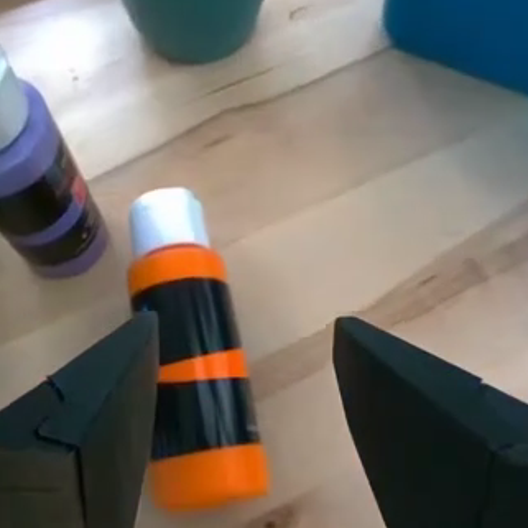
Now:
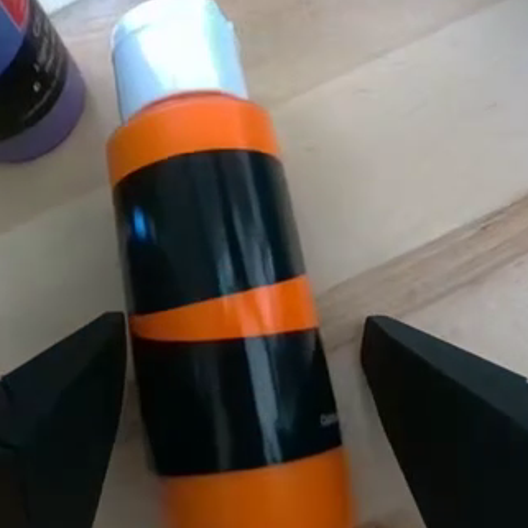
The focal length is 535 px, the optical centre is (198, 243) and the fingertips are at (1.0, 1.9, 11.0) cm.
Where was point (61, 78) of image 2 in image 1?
[96, 228]
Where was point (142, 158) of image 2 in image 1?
[148, 281]
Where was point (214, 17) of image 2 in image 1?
[190, 199]
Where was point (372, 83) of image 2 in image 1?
[285, 233]
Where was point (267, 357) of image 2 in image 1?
[220, 391]
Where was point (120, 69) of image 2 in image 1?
[135, 228]
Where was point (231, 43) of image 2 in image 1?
[199, 213]
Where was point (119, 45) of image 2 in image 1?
[134, 214]
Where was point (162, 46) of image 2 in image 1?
[160, 217]
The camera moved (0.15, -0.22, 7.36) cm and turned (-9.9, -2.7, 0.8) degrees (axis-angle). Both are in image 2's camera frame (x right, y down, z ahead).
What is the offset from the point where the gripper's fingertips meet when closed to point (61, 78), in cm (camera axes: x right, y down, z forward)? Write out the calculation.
In image 1: (96, 228)
Lens distortion: small
Corrected for the turn = (96, 228) rotated by (9.9, 2.7, -0.8) degrees = (119, 136)
Disparity in x = 119 - 61 = 58 px
Pixels from centre = 119 - 198 = -79 px
Depth = (focal length * move right - pixels from centre * move ahead) / disparity = (535 * 0.15 - (-79) * 7.36) / 58 = (80.25 - (-581.44)) / 58 = 661.69 / 58 = 11.4 cm
Right of the camera = (x - centre x) * depth / focal length = (61 - 198) * 11.4 / 535 = -2.9 cm
Down from the camera = (y - centre y) * depth / focal length = (78 - 243) * 11.4 / 535 = -3.5 cm
Offset = (right, down, depth) - fingertips = (-2.9, -3.5, 11.4) - (1.0, 1.9, 11.0) = (-3.9, -5.4, 0.4) cm
Between the fingers? no
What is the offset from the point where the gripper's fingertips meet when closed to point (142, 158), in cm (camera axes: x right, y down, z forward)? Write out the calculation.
In image 1: (148, 281)
Lens distortion: small
Corrected for the turn = (148, 281) rotated by (9.9, 2.7, -0.8) degrees = (173, 189)
Disparity in x = 173 - 142 = 31 px
Pixels from centre = 173 - 198 = -25 px
Depth = (focal length * move right - pixels from centre * move ahead) / disparity = (535 * 0.15 - (-25) * 7.36) / 31 = (80.25 - (-184)) / 31 = 264.25 / 31 = 8.5 cm
Right of the camera = (x - centre x) * depth / focal length = (142 - 198) * 8.5 / 535 = -0.9 cm
Down from the camera = (y - centre y) * depth / focal length = (158 - 243) * 8.5 / 535 = -1.4 cm
Offset = (right, down, depth) - fingertips = (-0.9, -1.4, 8.5) - (1.0, 1.9, 11.0) = (-1.9, -3.3, -2.5) cm
Between the fingers? no
